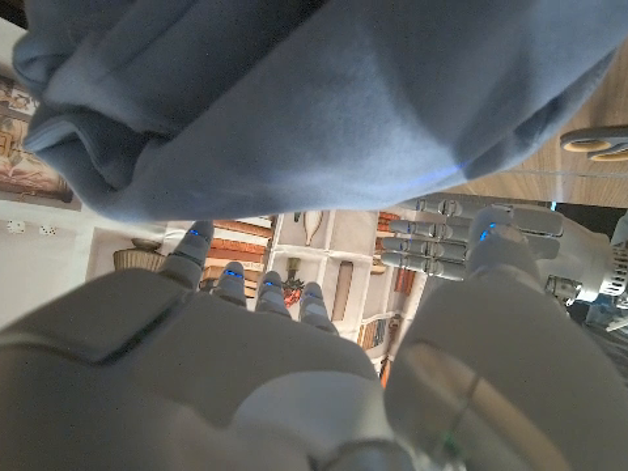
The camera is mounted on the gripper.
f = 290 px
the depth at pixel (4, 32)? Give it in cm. It's roughly 32.6 cm from the lens.
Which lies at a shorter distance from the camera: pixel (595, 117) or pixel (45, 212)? Pixel (595, 117) is the nearer one.
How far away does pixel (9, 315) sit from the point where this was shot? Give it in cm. Looks like 37.6 cm.
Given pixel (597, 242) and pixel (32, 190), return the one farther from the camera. Pixel (32, 190) is the farther one.
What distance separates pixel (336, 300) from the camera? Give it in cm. It's 84.4 cm away.
